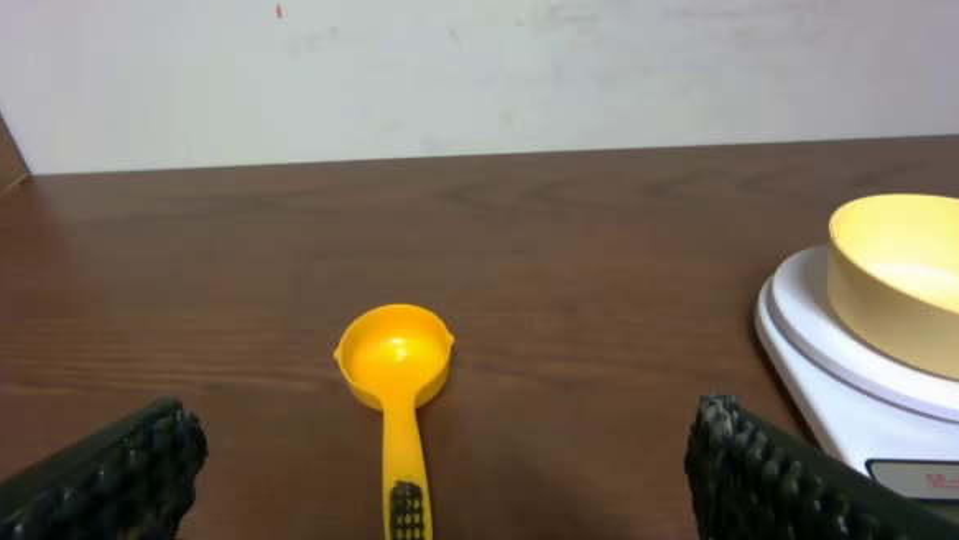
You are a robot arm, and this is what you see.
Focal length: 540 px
<question>How much does the wrist need to advance for the fingertips to be even with the scale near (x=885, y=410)? Roughly is fine. Spell it out.</question>
<answer>Twelve centimetres.</answer>
<question>What's the horizontal offset of the scale from the tool tip in this view? Roughly is fine. Spell it out.</question>
<answer>Right: twenty-one centimetres.</answer>
<question>How long is a straight line from the fingertips to the scoop near (x=397, y=343)? Roughly is fine. Spell it out.</question>
<answer>Twenty-four centimetres.</answer>
